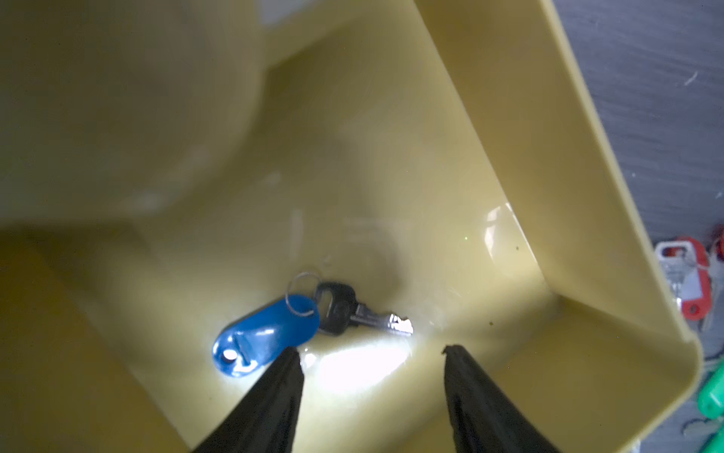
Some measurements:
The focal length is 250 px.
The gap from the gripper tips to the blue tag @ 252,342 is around 5.5 cm.
